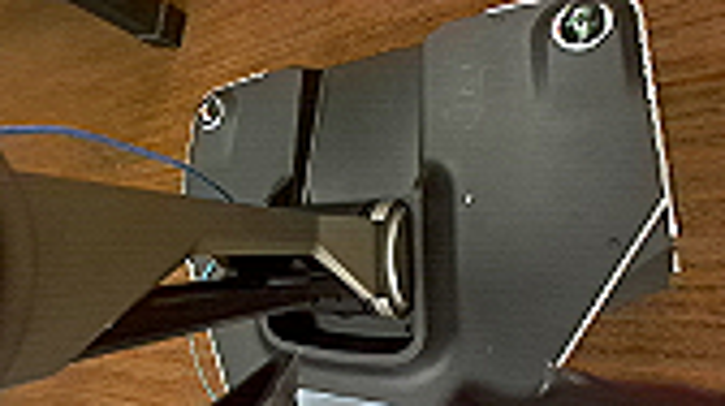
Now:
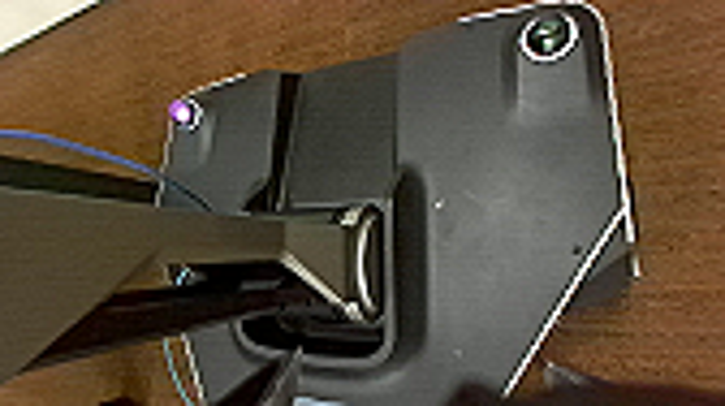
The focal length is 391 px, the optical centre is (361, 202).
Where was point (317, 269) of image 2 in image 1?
[348, 264]
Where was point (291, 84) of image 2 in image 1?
[313, 80]
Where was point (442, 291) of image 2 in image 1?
[473, 287]
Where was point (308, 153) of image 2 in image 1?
[331, 149]
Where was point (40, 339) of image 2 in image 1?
[94, 331]
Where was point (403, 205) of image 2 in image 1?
[432, 200]
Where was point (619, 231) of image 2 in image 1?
[662, 222]
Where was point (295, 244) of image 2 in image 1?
[328, 237]
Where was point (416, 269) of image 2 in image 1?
[446, 265]
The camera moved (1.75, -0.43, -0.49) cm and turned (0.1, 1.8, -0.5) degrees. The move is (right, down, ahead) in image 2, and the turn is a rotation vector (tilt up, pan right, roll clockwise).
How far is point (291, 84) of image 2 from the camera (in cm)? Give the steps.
Same point in image 1: (313, 80)
Lens distortion: small
Corrected for the turn = (313, 80) rotated by (-0.1, -1.8, 0.5) degrees = (302, 80)
Disparity in x = 302 - 291 = 11 px
Pixels from centre = 302 - 361 = -59 px
Depth = (focal length * move right - pixels from centre * move ahead) / disparity = (391 * 1.75 - (-59) * (-0.49)) / 11 = (684.25 - 28.91) / 11 = 655.34 / 11 = 59.6 cm
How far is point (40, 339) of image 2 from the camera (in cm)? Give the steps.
Same point in image 1: (94, 331)
Lens distortion: small
Corrected for the turn = (94, 331) rotated by (-0.1, -1.8, 0.5) degrees = (74, 332)
Disparity in x = 74 - 40 = 34 px
Pixels from centre = 74 - 361 = -287 px
Depth = (focal length * move right - pixels from centre * move ahead) / disparity = (391 * 1.75 - (-287) * (-0.49)) / 34 = (684.25 - 140.63) / 34 = 543.62 / 34 = 16.0 cm
